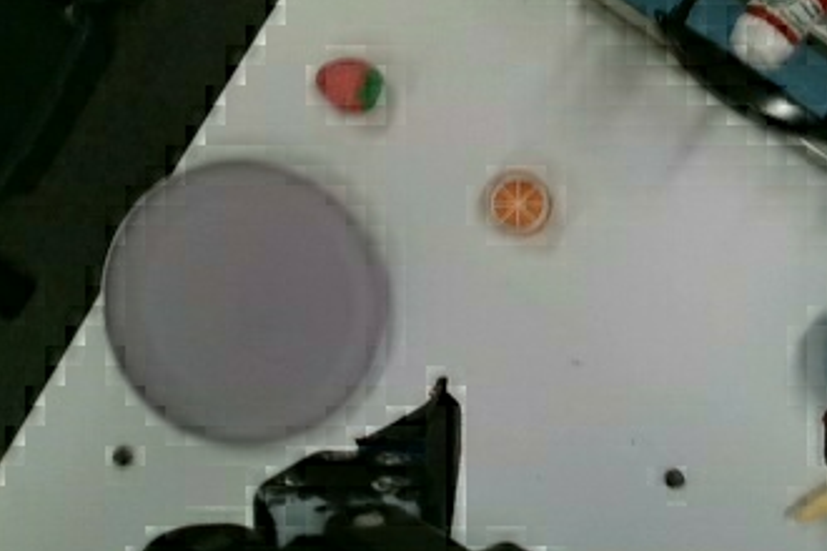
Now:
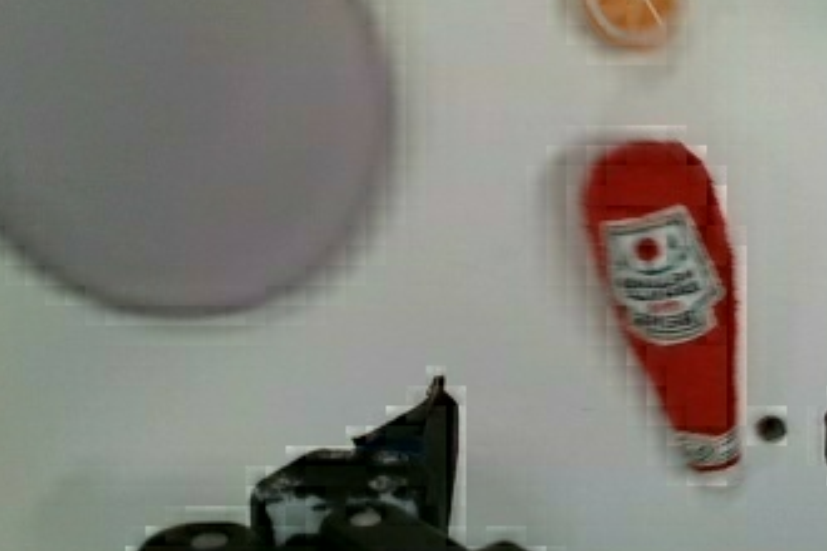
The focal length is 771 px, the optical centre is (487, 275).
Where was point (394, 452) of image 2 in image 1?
on the gripper
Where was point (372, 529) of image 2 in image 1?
on the gripper
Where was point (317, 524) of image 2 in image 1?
on the gripper
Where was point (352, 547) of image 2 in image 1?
on the gripper
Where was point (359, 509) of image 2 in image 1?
on the gripper
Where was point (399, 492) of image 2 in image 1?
on the gripper
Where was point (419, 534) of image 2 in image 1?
on the gripper
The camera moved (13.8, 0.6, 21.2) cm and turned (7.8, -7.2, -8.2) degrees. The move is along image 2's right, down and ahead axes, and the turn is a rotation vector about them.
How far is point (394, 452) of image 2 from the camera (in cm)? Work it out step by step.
Same point in image 1: it moves with the camera, so can't triangulate
Depth ~ 12.4 cm
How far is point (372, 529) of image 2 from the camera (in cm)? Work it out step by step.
Same point in image 1: it moves with the camera, so can't triangulate
Depth ~ 9.8 cm
